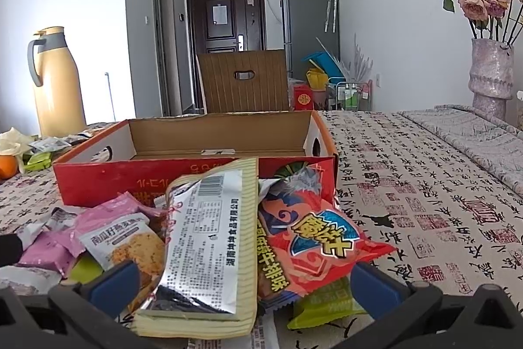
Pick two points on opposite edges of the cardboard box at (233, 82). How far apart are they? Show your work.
Actual size ≈ 37.8 cm
Edges: (201, 84), (287, 80)
Size in the image = sqrt((287 - 201)^2 + (84 - 80)^2) = 86 px
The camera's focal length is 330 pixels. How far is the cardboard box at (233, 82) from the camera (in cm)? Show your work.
Depth = focal length * actual size / size in the image = 330 * 37.8 / 86 = 145.0 cm
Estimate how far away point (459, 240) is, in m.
0.271
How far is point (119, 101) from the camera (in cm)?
282.6
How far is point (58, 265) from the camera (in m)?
0.247
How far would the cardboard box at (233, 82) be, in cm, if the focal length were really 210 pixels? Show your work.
Depth = focal length * actual size / size in the image = 210 * 37.8 / 86 = 92.3 cm
